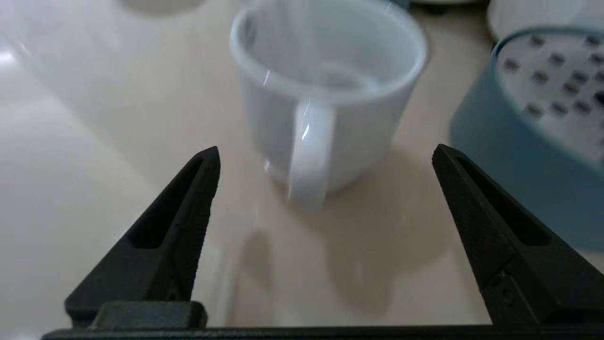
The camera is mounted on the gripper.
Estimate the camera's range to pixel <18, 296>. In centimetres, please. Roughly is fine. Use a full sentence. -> The range from the camera to pixel <18, 296> is 14 centimeters.
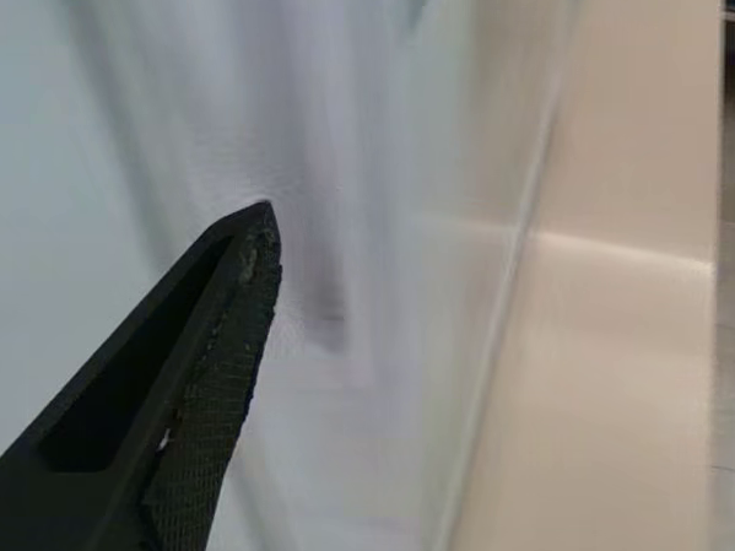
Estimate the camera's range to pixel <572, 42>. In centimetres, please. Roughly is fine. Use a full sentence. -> The range from the camera to pixel <572, 42> is 60 centimeters.
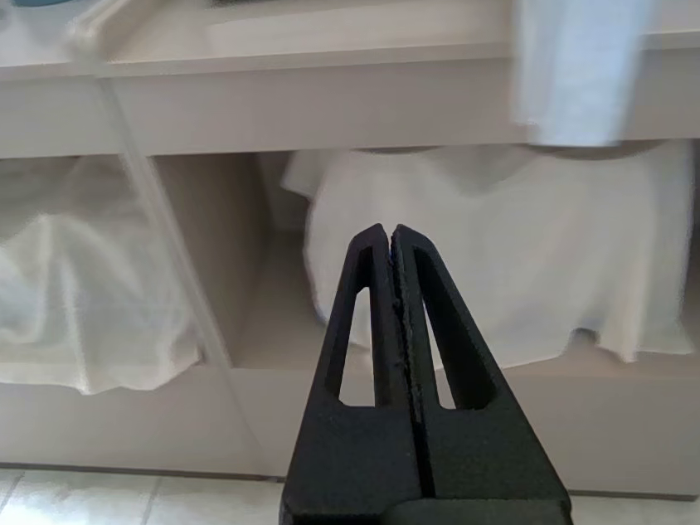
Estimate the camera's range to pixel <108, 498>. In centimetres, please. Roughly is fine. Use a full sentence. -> The range from the camera to pixel <108, 498> is 111 centimeters.
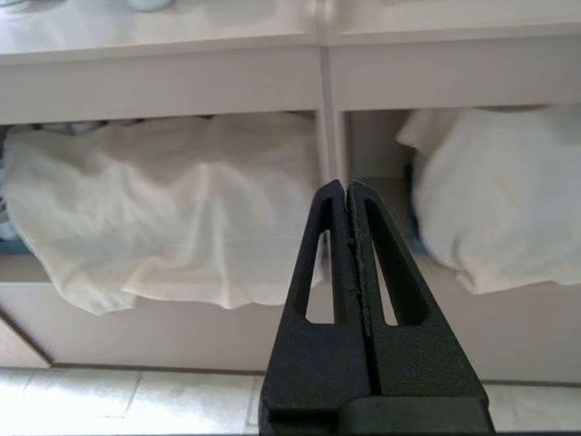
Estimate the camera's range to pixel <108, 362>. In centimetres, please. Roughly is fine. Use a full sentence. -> The range from the camera to pixel <108, 362> is 118 centimeters.
